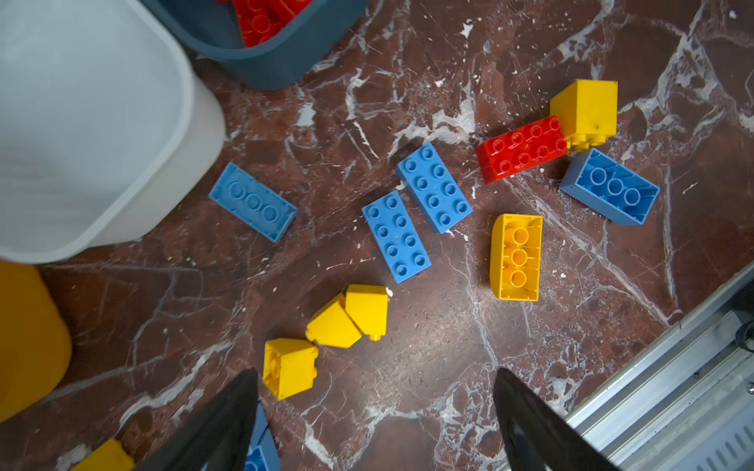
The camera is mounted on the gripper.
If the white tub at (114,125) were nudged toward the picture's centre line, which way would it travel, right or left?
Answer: right
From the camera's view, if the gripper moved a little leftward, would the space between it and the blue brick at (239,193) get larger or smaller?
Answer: smaller
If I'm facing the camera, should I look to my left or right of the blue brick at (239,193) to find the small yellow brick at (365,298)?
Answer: left
